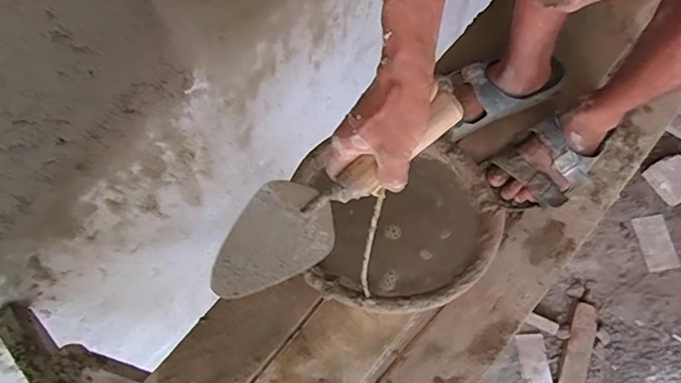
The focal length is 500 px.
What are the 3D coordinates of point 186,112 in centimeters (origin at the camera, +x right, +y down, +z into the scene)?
(-27.7, -14.2, 90.7)

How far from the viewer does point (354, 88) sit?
1405 millimetres

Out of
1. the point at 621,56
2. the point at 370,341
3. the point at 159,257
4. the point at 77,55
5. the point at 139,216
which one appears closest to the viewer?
the point at 77,55

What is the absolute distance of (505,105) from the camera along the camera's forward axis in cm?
77.2

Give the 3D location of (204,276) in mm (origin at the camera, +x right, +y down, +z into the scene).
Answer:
(-393, 245, 1450)

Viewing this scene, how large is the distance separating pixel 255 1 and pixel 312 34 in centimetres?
25.0

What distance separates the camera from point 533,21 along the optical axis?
26.36 inches

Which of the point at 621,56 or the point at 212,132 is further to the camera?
the point at 212,132

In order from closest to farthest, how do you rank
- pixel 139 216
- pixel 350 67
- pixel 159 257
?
pixel 139 216
pixel 159 257
pixel 350 67

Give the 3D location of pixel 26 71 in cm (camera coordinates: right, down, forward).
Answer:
(-37.6, -14.3, 60.2)

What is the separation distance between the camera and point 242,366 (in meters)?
0.718

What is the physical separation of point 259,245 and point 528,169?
45.1 centimetres

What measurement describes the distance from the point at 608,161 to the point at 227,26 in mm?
652

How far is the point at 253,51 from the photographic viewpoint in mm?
954

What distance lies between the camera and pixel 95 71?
27.03 inches

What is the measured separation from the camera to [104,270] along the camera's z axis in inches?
40.02

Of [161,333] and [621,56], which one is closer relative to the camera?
[621,56]

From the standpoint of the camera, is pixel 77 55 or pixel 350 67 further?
pixel 350 67

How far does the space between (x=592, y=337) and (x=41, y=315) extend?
8.192 feet

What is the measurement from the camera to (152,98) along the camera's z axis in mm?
806

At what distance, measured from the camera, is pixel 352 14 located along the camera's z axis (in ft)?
3.912

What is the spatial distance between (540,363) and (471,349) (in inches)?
81.24

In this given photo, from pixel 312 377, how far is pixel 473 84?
0.498 meters
